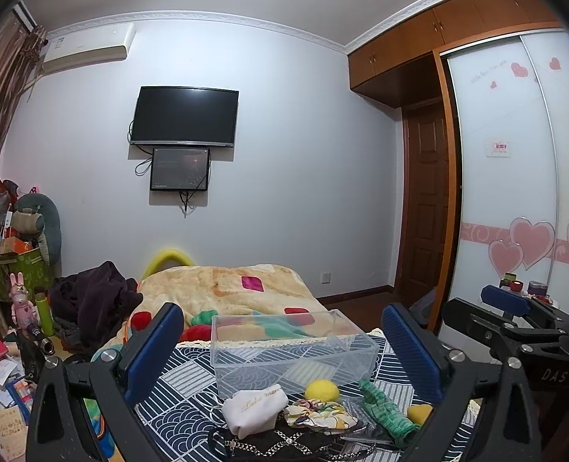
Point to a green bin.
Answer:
[36,275]

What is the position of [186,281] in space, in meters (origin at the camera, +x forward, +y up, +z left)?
(0.838, -0.189, 0.372)

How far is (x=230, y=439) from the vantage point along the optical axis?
0.608 ft

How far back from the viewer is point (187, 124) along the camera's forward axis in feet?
4.55

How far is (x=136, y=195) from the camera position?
1374 mm

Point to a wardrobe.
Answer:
[516, 179]

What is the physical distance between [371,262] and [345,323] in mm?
1994

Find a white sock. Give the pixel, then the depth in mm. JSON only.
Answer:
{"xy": [254, 407], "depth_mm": 205}

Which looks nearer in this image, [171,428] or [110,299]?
[171,428]

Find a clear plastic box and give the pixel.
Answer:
(291, 351)

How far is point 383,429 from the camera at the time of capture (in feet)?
0.65

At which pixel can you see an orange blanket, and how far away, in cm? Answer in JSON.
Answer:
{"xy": [225, 289], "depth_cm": 83.5}

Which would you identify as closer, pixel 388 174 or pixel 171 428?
pixel 171 428

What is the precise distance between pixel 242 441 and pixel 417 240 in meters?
2.31

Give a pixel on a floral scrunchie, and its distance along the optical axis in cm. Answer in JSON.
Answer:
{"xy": [320, 413], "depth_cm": 22.2}

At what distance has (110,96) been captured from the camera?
1.17 meters

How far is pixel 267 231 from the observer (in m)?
1.79

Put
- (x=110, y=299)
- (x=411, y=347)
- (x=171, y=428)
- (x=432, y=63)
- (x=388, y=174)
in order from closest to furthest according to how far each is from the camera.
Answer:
(x=411, y=347), (x=171, y=428), (x=110, y=299), (x=432, y=63), (x=388, y=174)

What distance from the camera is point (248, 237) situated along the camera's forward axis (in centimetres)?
173.3

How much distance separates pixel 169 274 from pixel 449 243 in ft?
4.79

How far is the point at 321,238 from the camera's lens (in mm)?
1991

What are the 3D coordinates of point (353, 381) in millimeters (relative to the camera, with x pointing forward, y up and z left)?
(326, -247, -115)

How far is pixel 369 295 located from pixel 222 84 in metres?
2.36
